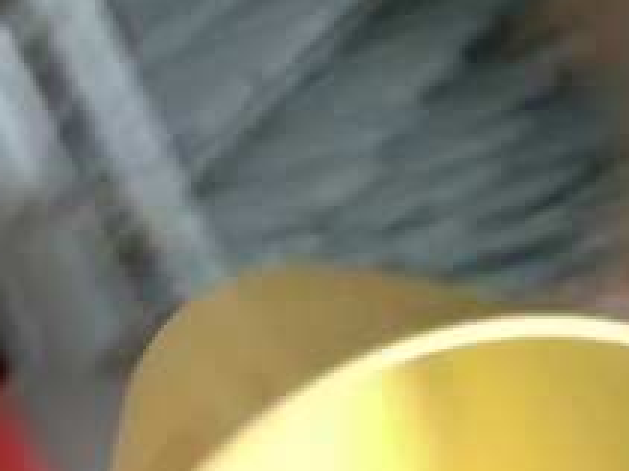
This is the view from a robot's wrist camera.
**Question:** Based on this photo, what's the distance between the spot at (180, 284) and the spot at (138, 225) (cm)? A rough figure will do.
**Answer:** Best guess: 2 cm.

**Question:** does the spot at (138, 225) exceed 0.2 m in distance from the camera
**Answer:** yes

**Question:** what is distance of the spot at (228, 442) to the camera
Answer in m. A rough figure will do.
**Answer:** 0.08 m.

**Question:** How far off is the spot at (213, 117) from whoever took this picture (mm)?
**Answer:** Maybe 411 mm.

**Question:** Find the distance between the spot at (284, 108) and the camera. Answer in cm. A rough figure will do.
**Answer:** I'd estimate 44 cm.

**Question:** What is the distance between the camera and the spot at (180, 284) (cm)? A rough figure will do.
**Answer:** Around 26 cm.

